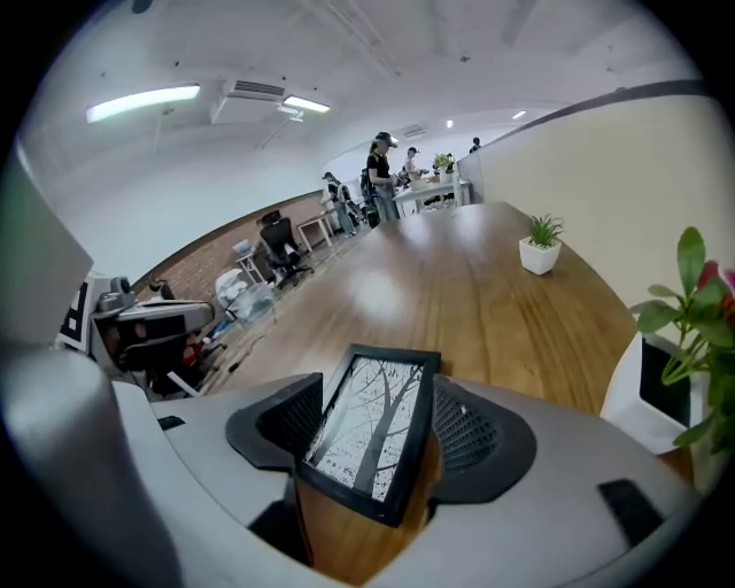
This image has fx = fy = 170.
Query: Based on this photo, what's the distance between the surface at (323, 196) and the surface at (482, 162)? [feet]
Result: 14.8ft
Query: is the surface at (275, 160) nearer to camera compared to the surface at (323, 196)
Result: Yes
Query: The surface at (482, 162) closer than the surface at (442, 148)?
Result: Yes
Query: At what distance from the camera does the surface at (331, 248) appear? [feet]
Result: 12.3ft
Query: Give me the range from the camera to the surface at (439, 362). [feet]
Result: 0.5ft
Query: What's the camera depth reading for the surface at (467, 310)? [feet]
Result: 0.7ft
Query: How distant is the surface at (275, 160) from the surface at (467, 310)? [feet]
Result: 15.3ft
